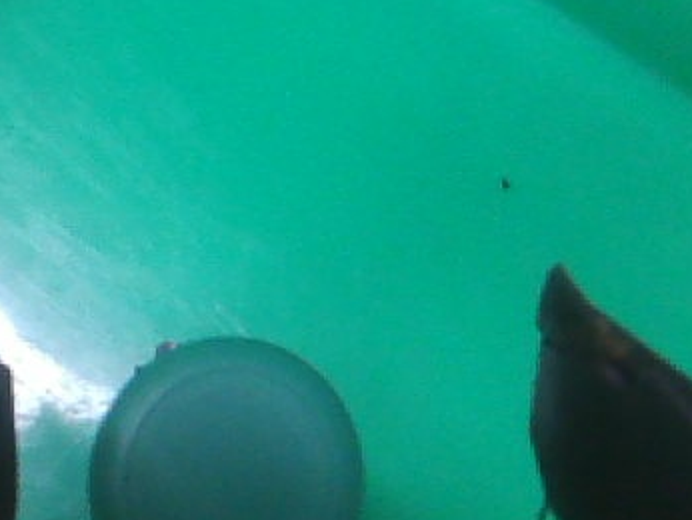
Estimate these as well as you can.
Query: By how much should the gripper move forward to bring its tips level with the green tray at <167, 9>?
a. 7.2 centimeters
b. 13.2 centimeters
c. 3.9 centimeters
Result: b
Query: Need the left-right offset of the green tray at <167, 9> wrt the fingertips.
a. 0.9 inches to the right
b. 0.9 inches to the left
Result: b
